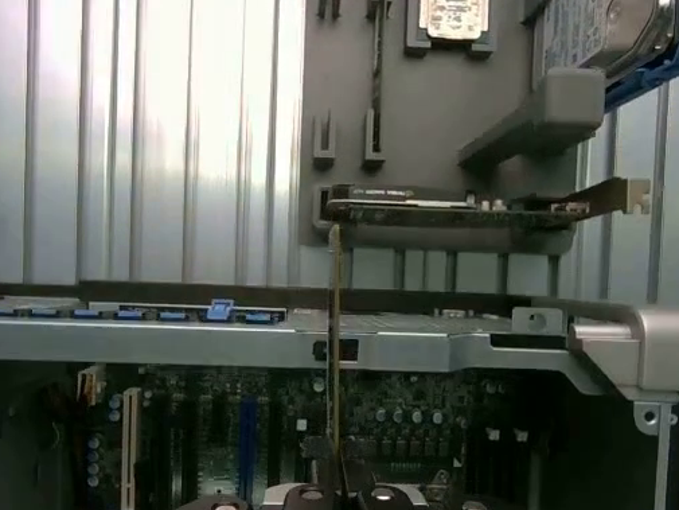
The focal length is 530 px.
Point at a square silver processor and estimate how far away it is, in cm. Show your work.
Pixel: (455, 4)
Edges: (421, 9), (488, 9)
Apparent span = 488 - 421 = 67 px
Real span ≈ 4.9 cm
Depth = focal length * real span / apparent span = 530 * 4.9 / 67 = 38.8 cm
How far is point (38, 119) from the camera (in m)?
0.390
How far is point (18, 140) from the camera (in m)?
0.390
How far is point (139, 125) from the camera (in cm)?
39.1
